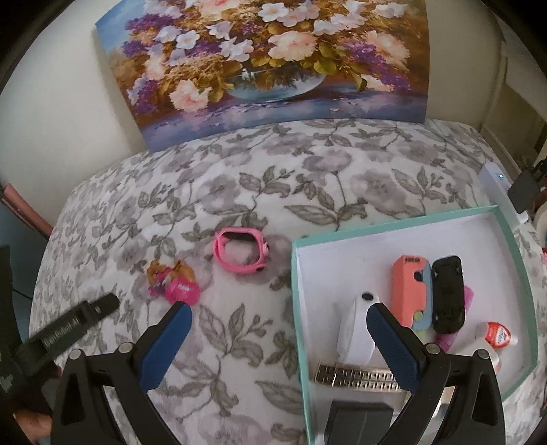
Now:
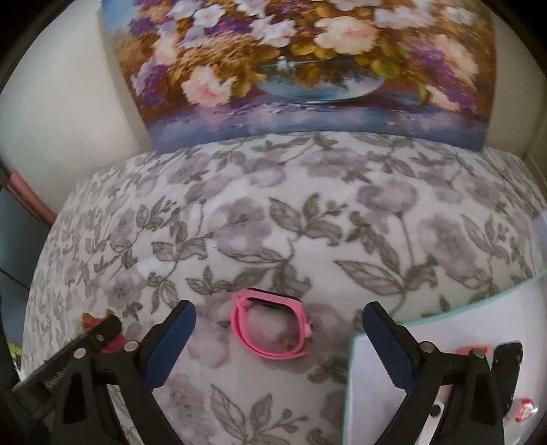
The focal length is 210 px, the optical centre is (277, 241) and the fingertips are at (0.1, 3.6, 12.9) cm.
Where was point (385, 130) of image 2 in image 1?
[330, 115]
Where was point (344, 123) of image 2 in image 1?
[296, 114]
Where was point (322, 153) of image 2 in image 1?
[279, 138]
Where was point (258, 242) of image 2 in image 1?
[231, 200]
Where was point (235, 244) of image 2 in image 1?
[215, 204]
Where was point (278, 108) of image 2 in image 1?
[245, 108]
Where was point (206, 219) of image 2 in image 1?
[194, 193]
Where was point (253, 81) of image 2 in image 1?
[224, 89]
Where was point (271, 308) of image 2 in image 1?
[241, 240]
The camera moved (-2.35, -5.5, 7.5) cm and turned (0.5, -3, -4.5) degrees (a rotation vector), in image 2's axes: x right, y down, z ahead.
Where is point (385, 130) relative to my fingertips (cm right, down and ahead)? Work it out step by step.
Match in image 1: (330, 115)
Lens distortion: too large to triangulate
Depth ≈ 23.9 cm
Right of the camera ≈ 15.3 cm
Down from the camera ≈ -15.7 cm
From the fingertips = (right, down, depth) − fingertips = (15.3, -15.7, 23.9) − (0.1, 3.6, 12.9) = (15.2, -19.3, 11.0) cm
Would closing now pinch that exact spot? no
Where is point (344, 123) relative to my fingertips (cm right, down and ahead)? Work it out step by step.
Match in image 1: (296, 114)
Lens distortion: too large to triangulate
Depth ≈ 24.9 cm
Right of the camera ≈ 9.3 cm
Down from the camera ≈ -16.3 cm
From the fingertips = (right, down, depth) − fingertips = (9.3, -16.3, 24.9) − (0.1, 3.6, 12.9) = (9.2, -19.9, 12.0) cm
Would closing now pinch that exact spot? no
